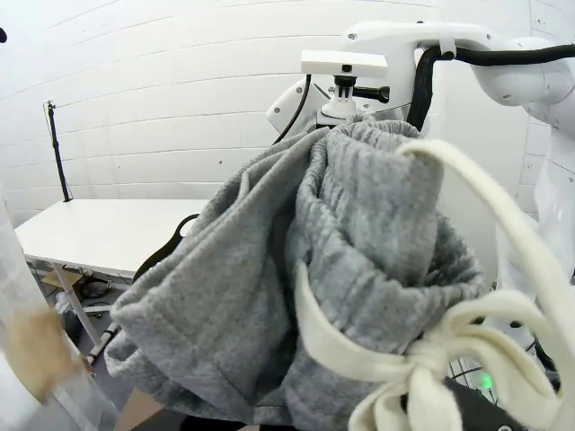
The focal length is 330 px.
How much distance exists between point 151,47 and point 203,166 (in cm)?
71.0

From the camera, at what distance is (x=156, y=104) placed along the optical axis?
1.54 meters

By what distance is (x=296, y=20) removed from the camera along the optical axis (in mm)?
1333

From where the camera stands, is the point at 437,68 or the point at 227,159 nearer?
the point at 437,68

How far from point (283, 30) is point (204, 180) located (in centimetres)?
86.0

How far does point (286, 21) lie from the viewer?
4.392 ft

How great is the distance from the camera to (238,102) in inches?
59.30

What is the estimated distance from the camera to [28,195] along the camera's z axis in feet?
6.13

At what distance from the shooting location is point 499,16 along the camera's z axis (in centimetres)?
115.8

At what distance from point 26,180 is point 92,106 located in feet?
2.95

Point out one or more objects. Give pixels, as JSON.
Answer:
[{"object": "gathered waistband", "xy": [359, 268]}, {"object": "whitish drawstring", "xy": [430, 351]}]

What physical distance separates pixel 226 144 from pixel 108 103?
2.463ft

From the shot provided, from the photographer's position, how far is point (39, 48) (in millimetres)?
1417

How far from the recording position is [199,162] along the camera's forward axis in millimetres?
1636

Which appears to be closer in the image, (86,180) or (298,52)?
(298,52)

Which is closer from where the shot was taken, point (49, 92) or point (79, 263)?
point (79, 263)

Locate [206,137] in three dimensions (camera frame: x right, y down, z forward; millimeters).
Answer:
(-411, -418, 1586)

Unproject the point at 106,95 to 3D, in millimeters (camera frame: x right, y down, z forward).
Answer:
(-1011, -696, 1534)
